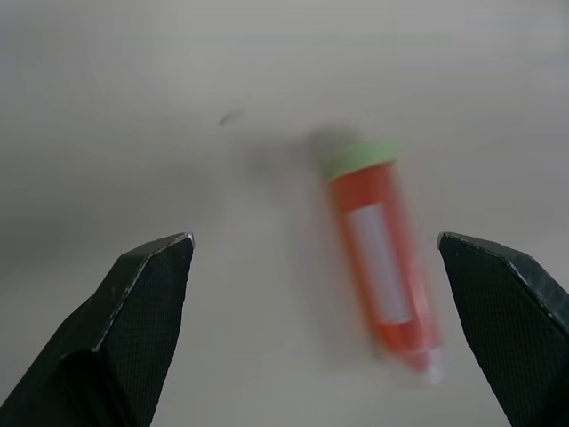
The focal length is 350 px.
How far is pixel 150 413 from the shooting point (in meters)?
0.069

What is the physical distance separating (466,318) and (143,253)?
79 millimetres

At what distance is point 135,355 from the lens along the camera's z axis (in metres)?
0.065

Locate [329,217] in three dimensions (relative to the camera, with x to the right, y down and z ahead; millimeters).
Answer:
(23, 1, 186)

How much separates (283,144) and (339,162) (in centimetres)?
3.2

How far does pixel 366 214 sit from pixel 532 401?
111 millimetres

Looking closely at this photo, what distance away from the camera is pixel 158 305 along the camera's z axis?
7.5 cm

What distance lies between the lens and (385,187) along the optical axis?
0.170 meters

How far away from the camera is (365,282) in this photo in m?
0.176

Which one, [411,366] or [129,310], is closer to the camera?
[129,310]

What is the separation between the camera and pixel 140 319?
0.220 ft

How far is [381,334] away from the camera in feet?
0.568

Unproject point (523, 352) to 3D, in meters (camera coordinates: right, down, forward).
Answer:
(0.046, 0.026, 0.066)

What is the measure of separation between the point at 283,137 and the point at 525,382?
0.484ft

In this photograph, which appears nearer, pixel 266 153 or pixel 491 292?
pixel 491 292

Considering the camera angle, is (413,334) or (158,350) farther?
(413,334)

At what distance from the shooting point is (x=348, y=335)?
18.3 centimetres
